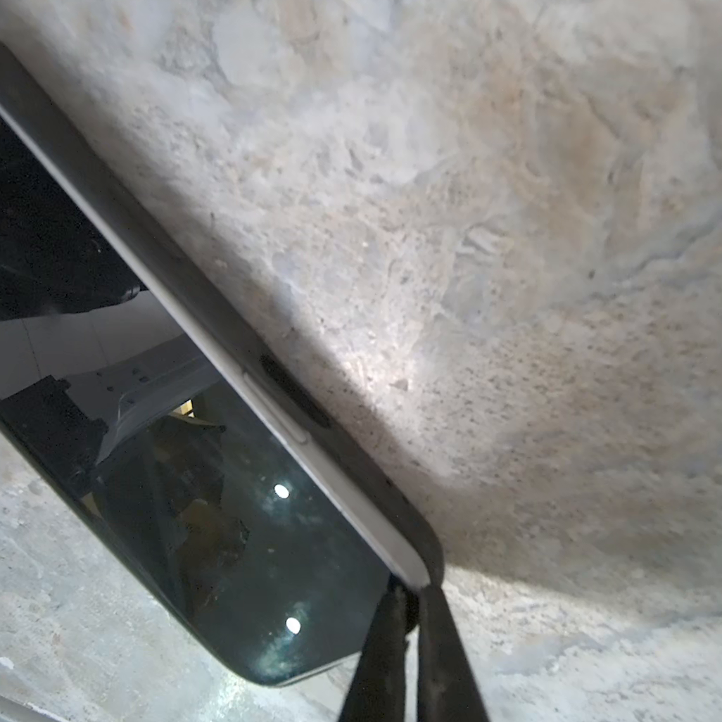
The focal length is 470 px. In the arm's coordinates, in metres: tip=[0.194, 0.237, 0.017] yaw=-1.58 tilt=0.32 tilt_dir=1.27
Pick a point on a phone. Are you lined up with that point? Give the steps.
Phone: at (23, 264)
Spot straight below the gripper: (415, 556)
Offset right in the picture ≈ -0.088 m
Offset up in the picture ≈ 0.059 m
Picture right, in the arm's axes = (cos(yaw), sin(yaw)) = (cos(-1.58), sin(-1.58)) = (-0.009, -1.000)
Picture up, in the arm's axes = (-sin(yaw), cos(yaw)) = (1.000, -0.009)
Move = offset right × picture right + offset up × picture up = -0.088 × (-0.009, -1.000) + 0.059 × (1.000, -0.009) = (0.060, 0.087) m
Target = tip + move = (0.194, 0.237) + (0.060, 0.087) = (0.254, 0.324) m
Distance to move = √(0.060² + 0.087²) = 0.106 m
Lined up (within 0.02 m)? 0.106 ≥ 0.02, so no
